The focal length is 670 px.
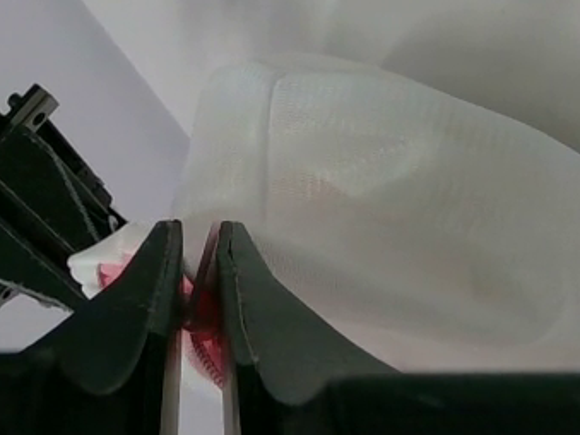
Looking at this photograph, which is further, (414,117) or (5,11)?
(5,11)

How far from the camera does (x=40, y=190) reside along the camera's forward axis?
0.226 meters

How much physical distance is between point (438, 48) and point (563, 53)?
0.173 ft

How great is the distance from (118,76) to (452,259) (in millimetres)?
626

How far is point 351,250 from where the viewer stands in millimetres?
201

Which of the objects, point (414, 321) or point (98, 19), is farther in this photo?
point (98, 19)

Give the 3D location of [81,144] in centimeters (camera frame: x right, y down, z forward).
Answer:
(-23.9, -8.3, 73.9)

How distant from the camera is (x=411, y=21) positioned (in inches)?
9.39

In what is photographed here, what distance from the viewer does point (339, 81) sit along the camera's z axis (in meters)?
0.207

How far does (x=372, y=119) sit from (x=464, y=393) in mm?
175

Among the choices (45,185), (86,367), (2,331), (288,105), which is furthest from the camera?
(2,331)

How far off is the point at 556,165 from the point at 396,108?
4.8 cm

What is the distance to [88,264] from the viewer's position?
0.676ft

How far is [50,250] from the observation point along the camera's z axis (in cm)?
22.3

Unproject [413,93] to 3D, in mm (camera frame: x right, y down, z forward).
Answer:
(37, -38, 209)

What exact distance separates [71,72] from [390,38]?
585 millimetres

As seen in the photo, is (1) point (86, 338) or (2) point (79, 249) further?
(2) point (79, 249)

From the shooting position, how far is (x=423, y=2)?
0.739ft

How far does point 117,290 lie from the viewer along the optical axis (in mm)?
101

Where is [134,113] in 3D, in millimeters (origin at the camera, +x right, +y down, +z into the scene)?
(-180, -119, 752)

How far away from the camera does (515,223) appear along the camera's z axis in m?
0.211

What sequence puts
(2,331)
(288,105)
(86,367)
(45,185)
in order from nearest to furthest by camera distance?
(86,367) < (288,105) < (45,185) < (2,331)
